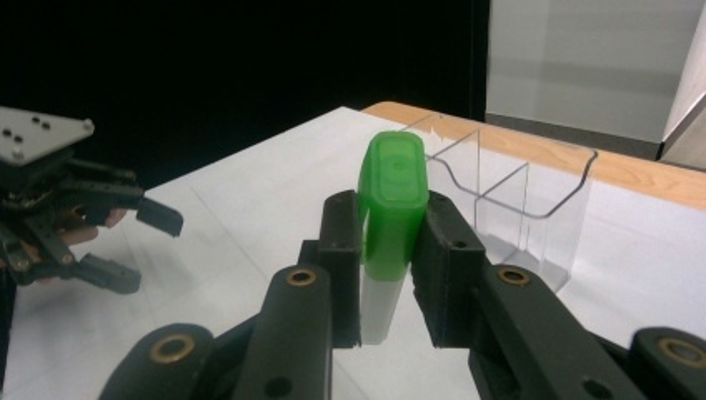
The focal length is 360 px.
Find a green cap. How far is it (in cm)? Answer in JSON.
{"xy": [393, 187], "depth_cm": 9.1}
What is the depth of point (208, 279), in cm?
33.2
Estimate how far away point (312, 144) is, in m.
0.534
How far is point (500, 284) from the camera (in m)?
0.069
